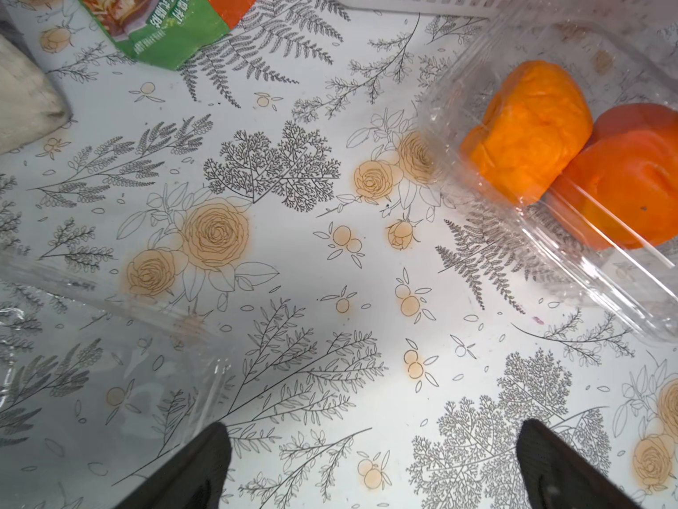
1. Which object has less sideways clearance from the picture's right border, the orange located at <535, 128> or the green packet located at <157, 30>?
the orange
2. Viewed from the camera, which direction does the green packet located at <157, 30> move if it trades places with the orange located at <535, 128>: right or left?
right
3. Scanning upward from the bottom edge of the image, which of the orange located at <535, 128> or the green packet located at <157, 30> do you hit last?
the green packet
